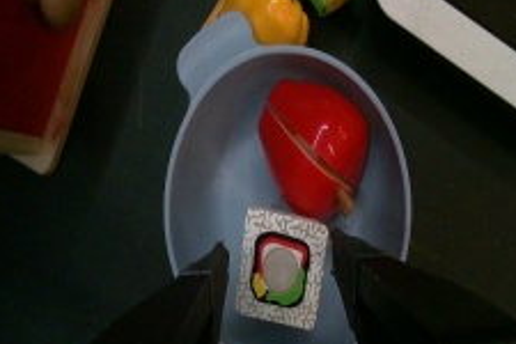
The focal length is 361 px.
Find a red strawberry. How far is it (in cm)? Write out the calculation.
Pixel: (319, 141)
Endpoints: (260, 130), (364, 168)
Size in the image = √((364 − 260)² + (168 − 130)²) = 111 px
Real size ≈ 5.4 cm
Distance = focal length × real size / size in the image = 361 × 5.4 / 111 = 17.6 cm
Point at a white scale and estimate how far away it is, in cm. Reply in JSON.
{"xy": [494, 5], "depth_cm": 18.5}
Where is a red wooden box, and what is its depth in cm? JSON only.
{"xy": [46, 17], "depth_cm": 16.1}
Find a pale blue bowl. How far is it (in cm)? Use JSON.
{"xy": [202, 143], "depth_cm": 18.7}
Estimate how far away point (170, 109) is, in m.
0.219
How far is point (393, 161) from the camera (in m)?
0.170
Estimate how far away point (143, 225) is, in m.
0.224
